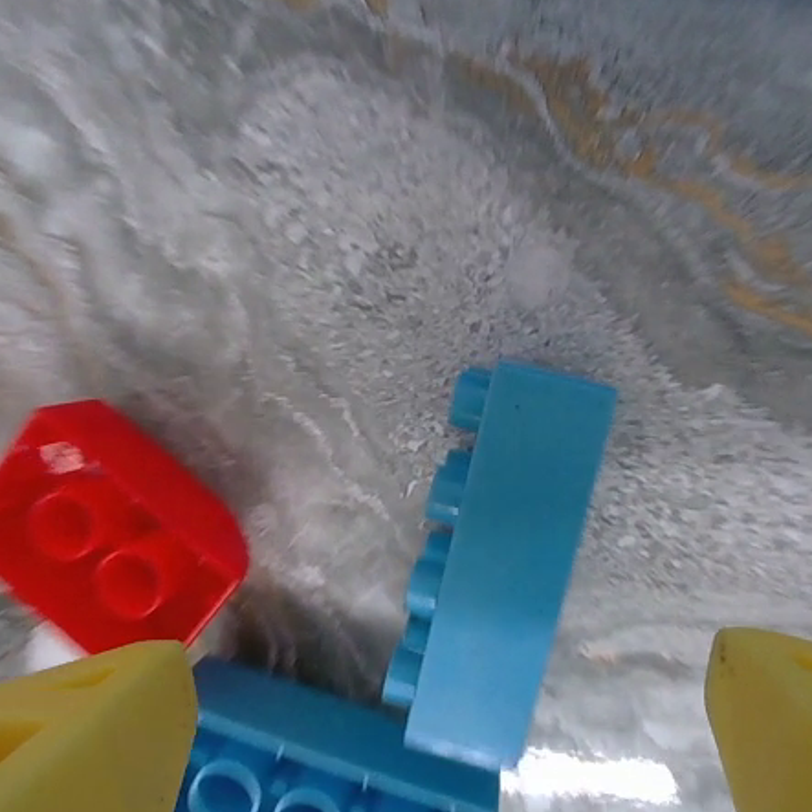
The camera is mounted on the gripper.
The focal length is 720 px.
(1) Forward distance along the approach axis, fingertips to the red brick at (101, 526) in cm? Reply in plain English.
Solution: 3.7 cm forward.
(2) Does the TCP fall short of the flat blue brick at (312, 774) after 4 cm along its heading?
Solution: No
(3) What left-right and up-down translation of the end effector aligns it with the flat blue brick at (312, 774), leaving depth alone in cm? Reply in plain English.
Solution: 2.5 cm to the left and 4.6 cm down should do it.
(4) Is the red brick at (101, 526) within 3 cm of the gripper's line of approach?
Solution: No
